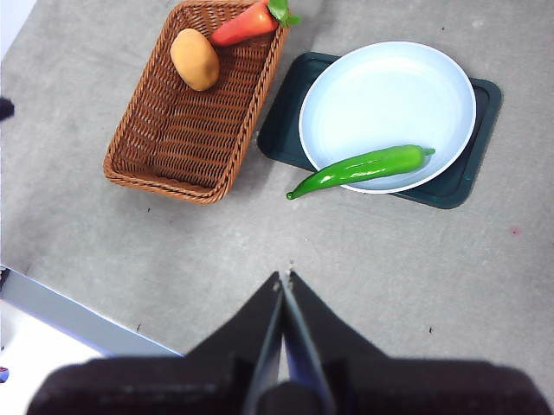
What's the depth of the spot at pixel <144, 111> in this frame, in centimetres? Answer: Close to 53 centimetres.
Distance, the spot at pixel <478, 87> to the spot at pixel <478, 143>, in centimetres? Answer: 7 centimetres
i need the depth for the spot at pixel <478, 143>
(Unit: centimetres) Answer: Roughly 43 centimetres.
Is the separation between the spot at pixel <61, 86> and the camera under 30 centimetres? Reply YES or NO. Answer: NO
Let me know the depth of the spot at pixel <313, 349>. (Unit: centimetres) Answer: Estimated at 8 centimetres.
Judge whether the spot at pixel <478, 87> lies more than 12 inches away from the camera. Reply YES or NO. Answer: YES
